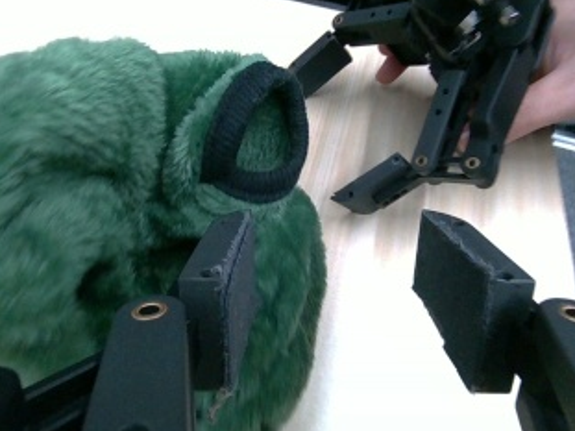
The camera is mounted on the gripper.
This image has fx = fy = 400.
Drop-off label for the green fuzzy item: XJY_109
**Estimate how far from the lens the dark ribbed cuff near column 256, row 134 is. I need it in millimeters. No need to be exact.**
135

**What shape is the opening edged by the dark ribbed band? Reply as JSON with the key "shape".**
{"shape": "oval"}

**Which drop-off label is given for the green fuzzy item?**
The drop-off label for the green fuzzy item is XJY_109.

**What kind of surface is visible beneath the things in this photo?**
They are on a pale surface with a light wood-grain look.

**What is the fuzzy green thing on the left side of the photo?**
A plush fleece garment

